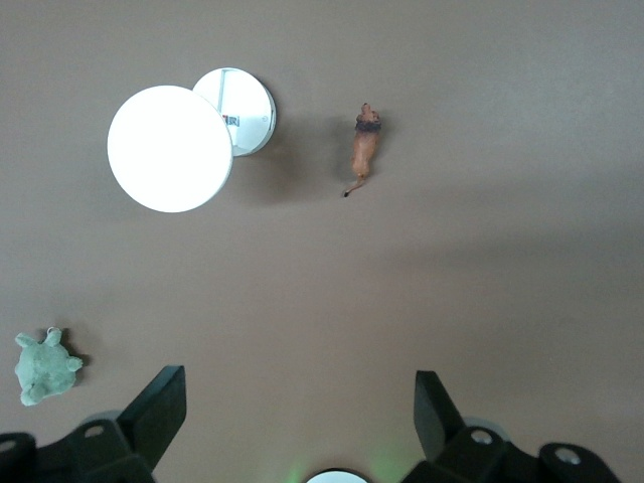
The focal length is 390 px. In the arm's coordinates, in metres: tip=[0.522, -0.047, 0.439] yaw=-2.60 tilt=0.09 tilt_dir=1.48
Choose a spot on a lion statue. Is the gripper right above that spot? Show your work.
Lion statue: at (364, 149)
Spot straight below the gripper: (334, 239)
Error right in the image ~ 0.044 m
Error up in the image ~ 0.130 m
Image right, in the arm's axes = (cos(yaw), sin(yaw)) = (cos(-2.60), sin(-2.60)) = (-0.857, -0.516)
Image up, in the arm's axes = (-sin(yaw), cos(yaw)) = (0.516, -0.857)
Move = error right * image right + error up * image up = 0.044 * (-0.857, -0.516) + 0.130 * (0.516, -0.857) = (0.029, -0.134) m
New position = tip + move = (0.522, -0.047) + (0.029, -0.134) = (0.551, -0.181) m
Length of the move = sqrt(0.029**2 + (-0.134)**2) = 0.137 m
Lined up (within 0.02 m)? 0.137 >= 0.02, so no
